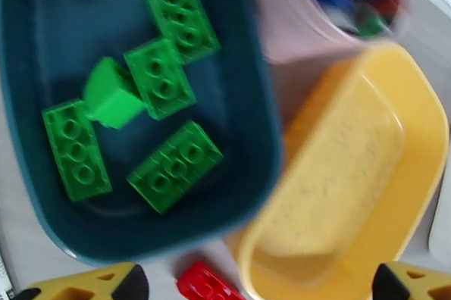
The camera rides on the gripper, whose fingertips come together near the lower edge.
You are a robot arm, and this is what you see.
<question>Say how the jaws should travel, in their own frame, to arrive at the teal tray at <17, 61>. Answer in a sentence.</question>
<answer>For the jaws to reach the teal tray at <17, 61>, they need to travel 0.148m to the left, 0.053m up and 0.099m forward.</answer>
